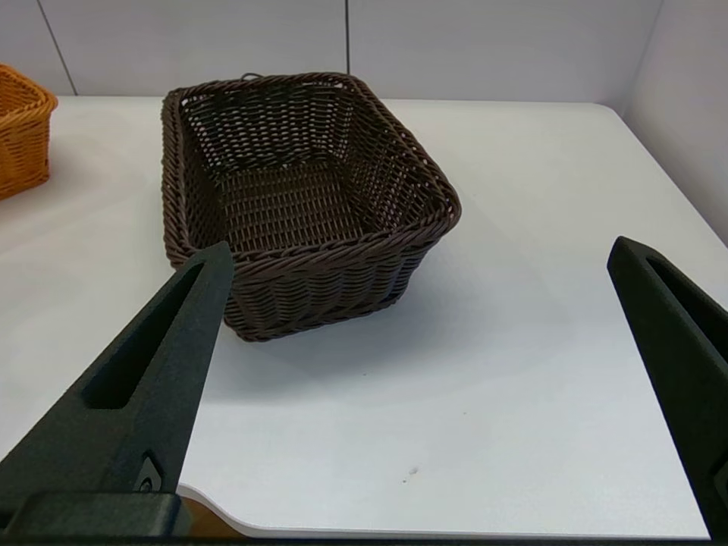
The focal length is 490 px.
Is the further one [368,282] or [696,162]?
[696,162]

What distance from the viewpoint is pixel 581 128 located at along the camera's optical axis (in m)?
0.649

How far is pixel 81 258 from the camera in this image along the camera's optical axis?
0.442 m

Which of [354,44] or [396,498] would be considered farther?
[354,44]

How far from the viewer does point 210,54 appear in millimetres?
695

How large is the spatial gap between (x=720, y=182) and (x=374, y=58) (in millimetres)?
455

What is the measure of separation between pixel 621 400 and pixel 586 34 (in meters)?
0.545

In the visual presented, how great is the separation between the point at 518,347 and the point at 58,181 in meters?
0.517

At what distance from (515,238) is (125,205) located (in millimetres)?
394

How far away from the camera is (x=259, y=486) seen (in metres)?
0.275

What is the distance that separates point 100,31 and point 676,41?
75.6cm

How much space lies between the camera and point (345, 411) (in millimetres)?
313

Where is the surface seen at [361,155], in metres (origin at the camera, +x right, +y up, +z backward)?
(-0.002, 0.119, -0.497)

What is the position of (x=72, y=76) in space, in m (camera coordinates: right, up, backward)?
(-0.428, 0.290, -0.727)

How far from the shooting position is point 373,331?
368mm

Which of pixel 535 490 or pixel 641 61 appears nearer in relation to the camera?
pixel 535 490

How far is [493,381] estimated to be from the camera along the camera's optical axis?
1.081 ft

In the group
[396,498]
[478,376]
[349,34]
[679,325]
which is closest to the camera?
[679,325]

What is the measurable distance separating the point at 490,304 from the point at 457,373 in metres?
0.077

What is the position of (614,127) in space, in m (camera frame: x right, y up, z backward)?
(0.338, 0.196, -0.649)

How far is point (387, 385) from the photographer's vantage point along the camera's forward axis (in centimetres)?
32.9

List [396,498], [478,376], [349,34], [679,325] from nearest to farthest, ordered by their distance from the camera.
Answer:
[679,325] < [396,498] < [478,376] < [349,34]

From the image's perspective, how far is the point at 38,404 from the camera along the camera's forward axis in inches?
12.61
